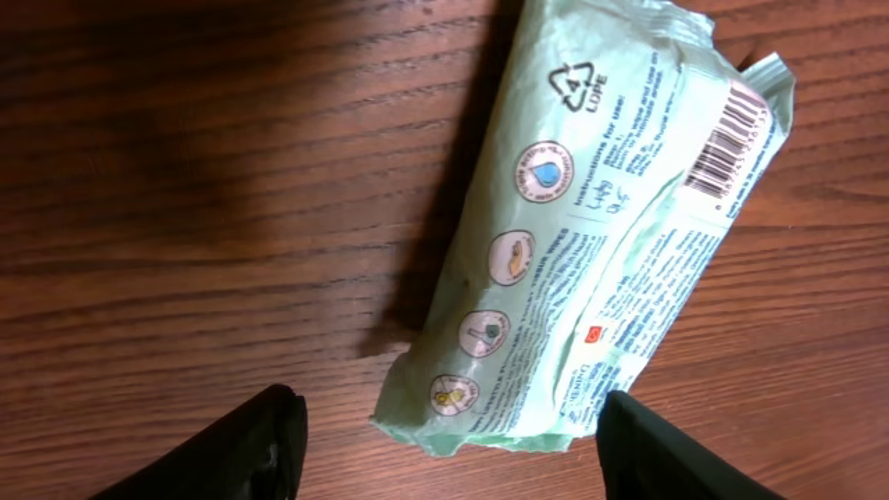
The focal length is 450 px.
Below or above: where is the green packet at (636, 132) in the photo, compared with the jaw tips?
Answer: The green packet at (636, 132) appears above the jaw tips in the photo.
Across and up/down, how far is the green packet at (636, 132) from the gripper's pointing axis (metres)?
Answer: Go 0.040 m right and 0.054 m up.
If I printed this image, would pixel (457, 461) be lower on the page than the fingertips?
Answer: Yes.
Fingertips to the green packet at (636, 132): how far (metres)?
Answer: Around 0.070 m to the green packet.
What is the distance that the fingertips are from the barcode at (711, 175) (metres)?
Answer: 0.080 m from the fingertips.
